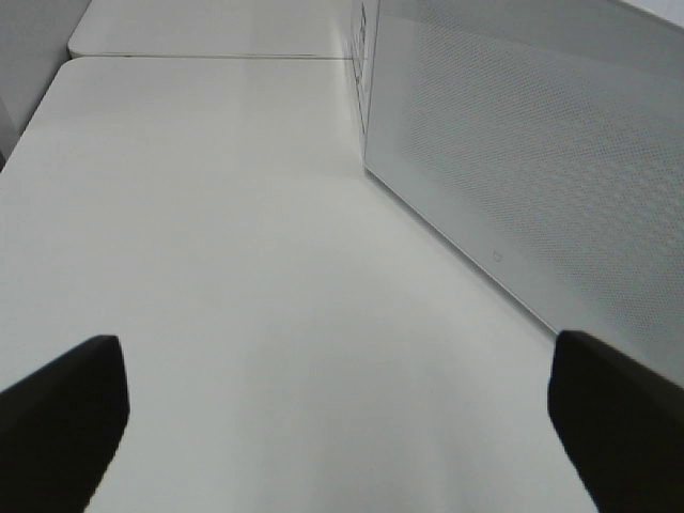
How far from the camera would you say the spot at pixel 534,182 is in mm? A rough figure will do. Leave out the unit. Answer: 318
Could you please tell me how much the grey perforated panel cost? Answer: I'm afraid the panel's price can't be determined from the photo.
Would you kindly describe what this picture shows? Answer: The picture shows two dark gripper fingers above a plain, empty white surface, with a grey, finely perforated panel on the right and pale panels at the back.
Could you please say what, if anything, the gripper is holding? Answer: Nothing; it appears empty.
